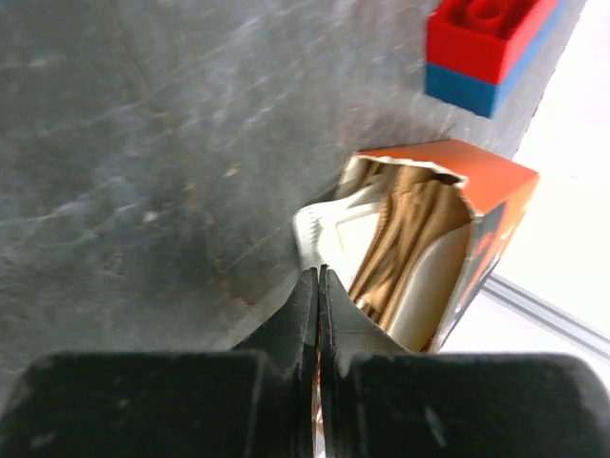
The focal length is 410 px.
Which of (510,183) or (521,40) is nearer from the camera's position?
(521,40)

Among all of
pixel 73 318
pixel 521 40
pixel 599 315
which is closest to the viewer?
pixel 73 318

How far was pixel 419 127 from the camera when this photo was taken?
0.647ft

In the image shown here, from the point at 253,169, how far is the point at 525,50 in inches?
4.86

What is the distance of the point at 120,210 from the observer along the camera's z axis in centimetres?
8.5

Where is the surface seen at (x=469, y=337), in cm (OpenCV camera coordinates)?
(24.3, 15.9, 59.5)

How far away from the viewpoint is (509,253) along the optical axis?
0.625m

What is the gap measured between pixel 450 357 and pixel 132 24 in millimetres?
69

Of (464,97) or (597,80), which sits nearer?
(464,97)

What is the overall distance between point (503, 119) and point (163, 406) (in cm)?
38.9

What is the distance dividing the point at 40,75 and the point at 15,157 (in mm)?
13

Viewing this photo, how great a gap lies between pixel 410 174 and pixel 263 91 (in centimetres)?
6.8

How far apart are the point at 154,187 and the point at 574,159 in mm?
566

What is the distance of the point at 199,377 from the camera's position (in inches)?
1.30

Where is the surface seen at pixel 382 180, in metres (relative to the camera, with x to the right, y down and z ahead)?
(0.029, -0.018, 0.154)

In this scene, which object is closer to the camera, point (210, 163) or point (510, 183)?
point (210, 163)

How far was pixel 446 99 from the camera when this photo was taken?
0.578ft

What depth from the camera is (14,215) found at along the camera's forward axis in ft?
0.226

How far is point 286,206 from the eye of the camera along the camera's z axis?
0.135 m

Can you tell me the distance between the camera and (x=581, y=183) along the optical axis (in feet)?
1.681

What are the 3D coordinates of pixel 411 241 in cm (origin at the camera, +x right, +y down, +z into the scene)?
(3.9, 0.4, 14.7)

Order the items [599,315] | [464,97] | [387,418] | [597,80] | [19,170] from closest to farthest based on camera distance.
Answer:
1. [387,418]
2. [19,170]
3. [464,97]
4. [597,80]
5. [599,315]

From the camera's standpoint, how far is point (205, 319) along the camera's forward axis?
12.9 centimetres
